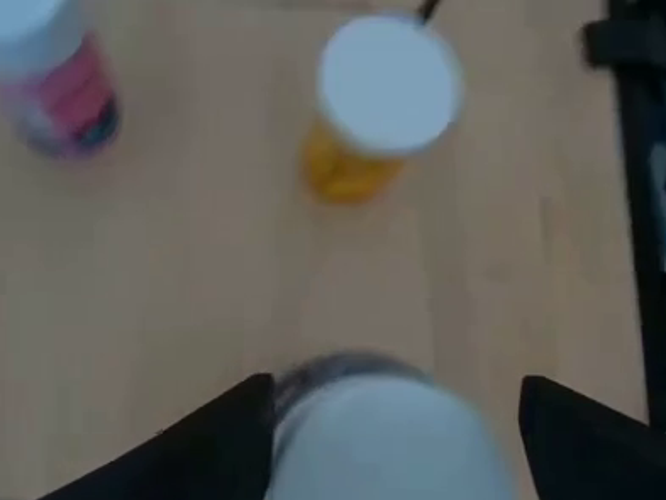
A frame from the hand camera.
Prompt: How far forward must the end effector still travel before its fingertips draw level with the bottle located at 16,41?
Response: Around 5.9 cm

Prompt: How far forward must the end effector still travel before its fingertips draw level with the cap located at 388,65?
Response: Around 8.9 cm

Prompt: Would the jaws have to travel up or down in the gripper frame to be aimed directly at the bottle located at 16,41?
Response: Up

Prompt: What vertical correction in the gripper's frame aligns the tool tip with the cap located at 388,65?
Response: Up 6.9 cm

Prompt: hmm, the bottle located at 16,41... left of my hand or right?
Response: Left

